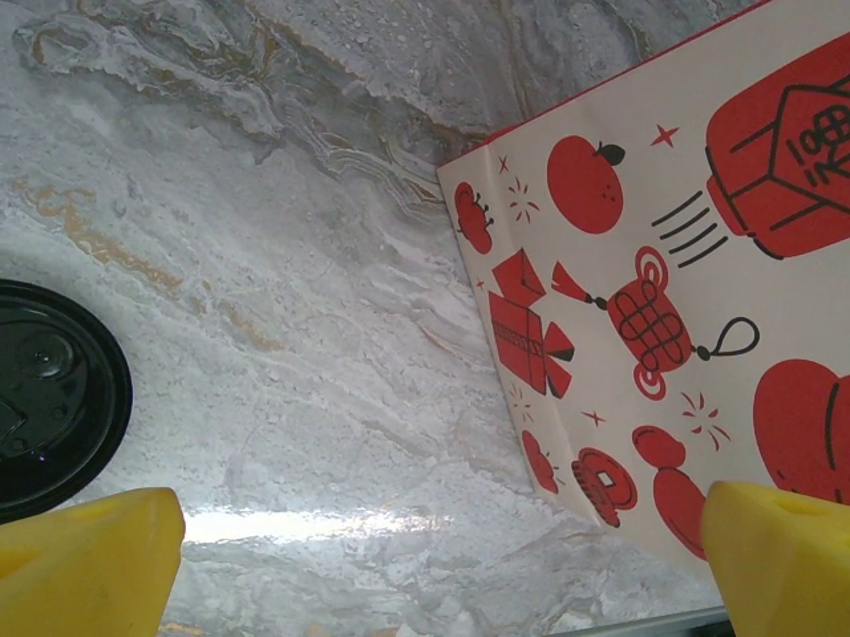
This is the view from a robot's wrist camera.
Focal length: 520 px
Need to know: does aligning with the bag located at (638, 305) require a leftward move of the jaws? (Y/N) N
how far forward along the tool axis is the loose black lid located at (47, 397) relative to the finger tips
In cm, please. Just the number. 10.3
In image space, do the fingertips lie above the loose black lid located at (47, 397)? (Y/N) N
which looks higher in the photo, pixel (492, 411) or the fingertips pixel (492, 411)
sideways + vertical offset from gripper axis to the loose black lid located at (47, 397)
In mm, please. 157 to the left, then 46 down
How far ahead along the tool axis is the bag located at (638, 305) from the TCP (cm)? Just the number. 11.2
